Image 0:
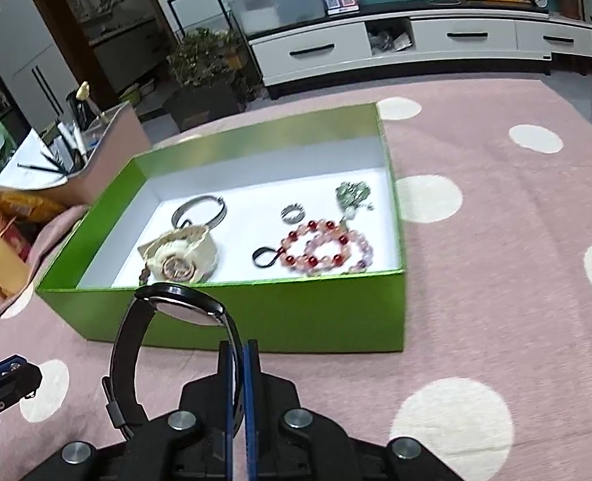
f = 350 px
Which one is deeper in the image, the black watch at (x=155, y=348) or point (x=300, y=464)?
black watch at (x=155, y=348)

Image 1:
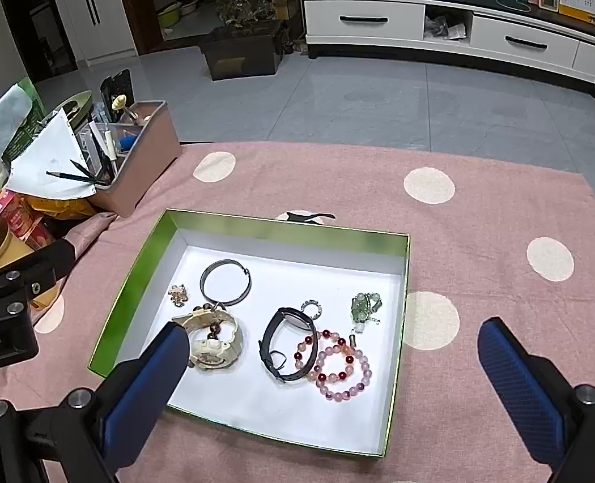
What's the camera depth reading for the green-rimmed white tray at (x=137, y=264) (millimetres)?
349

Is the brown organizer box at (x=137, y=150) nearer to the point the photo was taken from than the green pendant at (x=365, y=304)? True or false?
false

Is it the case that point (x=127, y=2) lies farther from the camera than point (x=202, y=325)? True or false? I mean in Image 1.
true

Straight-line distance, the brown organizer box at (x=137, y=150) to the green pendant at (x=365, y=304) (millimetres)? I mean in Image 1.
392

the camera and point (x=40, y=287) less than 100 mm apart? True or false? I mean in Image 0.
false

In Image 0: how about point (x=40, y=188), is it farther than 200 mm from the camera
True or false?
true

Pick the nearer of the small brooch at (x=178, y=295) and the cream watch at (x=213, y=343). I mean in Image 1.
cream watch

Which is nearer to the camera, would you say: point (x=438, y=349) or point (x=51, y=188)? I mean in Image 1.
point (x=438, y=349)

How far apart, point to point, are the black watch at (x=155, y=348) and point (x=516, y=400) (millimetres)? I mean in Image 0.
259

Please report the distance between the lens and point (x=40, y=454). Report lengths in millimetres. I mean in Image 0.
185

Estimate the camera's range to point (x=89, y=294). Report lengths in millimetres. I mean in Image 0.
206

